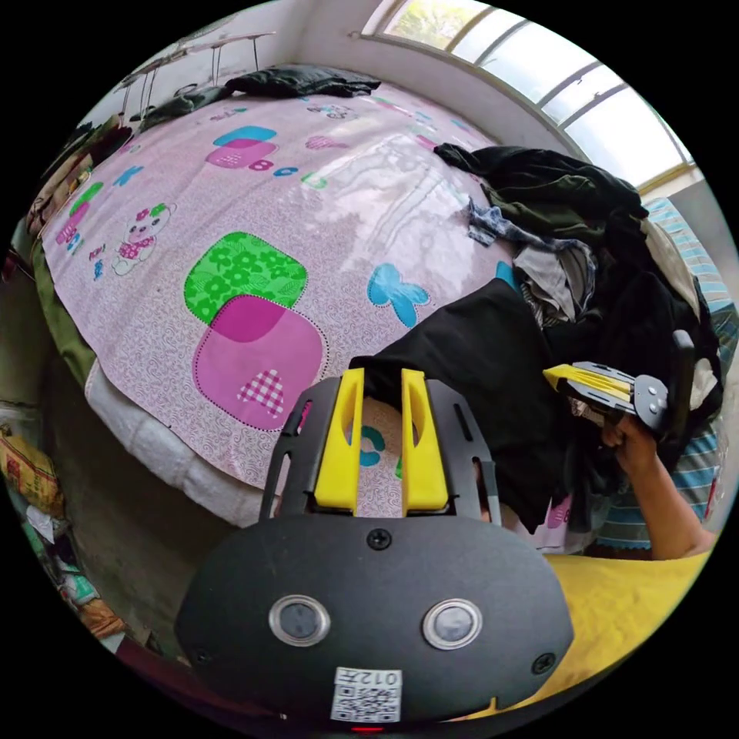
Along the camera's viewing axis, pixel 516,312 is 367 mm out.
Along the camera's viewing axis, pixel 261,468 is 227 mm out.
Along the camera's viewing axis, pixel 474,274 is 425 mm out.
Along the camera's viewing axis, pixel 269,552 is 41 mm out.
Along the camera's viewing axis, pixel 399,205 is 384 mm out.
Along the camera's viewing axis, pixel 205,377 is 225 mm out.
